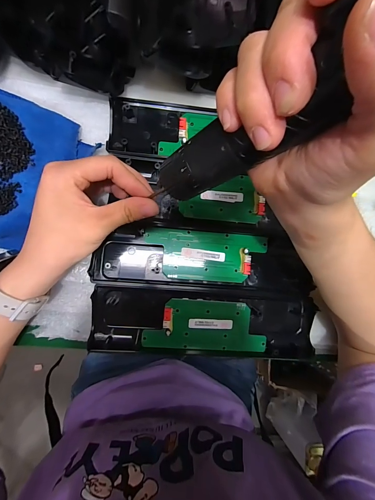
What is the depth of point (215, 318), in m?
0.28
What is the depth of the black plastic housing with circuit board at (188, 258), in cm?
29.5
